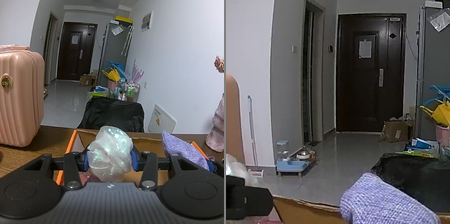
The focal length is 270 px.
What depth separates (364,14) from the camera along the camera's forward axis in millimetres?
4539

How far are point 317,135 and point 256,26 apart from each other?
1.971 metres

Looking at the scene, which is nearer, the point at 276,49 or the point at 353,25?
the point at 276,49

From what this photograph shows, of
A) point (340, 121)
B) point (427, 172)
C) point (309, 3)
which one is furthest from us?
point (340, 121)

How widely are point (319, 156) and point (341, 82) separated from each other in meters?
1.763

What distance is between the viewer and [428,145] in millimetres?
2607

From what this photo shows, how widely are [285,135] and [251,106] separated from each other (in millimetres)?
562

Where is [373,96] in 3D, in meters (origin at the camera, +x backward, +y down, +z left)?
(-4.682, -0.279, -0.613)

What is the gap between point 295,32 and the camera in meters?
3.168

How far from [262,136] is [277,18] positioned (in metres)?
1.238

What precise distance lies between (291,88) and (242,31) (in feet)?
3.077

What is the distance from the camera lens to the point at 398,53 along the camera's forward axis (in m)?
4.492

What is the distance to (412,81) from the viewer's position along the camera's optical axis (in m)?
4.498

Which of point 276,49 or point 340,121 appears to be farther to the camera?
point 340,121

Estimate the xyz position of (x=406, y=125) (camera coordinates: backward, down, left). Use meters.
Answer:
(-4.041, 0.198, -1.054)

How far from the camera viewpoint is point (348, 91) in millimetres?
4772

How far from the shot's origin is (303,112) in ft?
11.865

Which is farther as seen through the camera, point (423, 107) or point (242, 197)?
point (423, 107)

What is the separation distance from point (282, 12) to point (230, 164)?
2.905 metres

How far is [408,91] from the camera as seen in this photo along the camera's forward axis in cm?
453.3

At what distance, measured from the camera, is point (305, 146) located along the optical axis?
3561mm

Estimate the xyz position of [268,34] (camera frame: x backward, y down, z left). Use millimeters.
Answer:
(-2609, -803, 734)

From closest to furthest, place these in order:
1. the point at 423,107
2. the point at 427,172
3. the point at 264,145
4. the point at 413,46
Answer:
1. the point at 427,172
2. the point at 423,107
3. the point at 264,145
4. the point at 413,46
